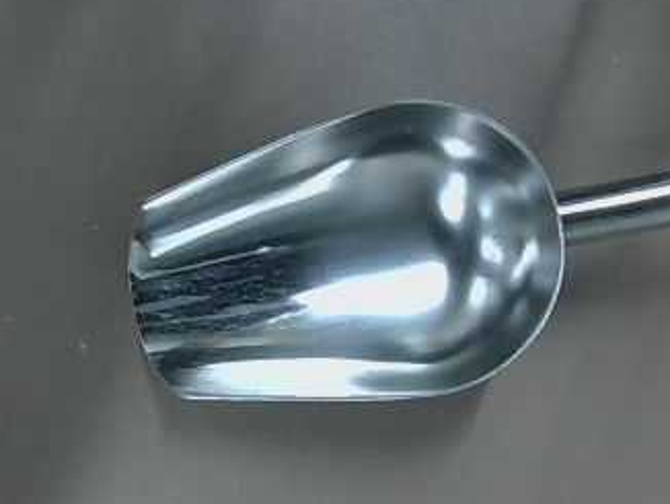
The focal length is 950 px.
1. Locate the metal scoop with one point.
<346, 258>
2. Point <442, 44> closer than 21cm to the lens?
no
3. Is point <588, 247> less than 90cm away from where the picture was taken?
yes
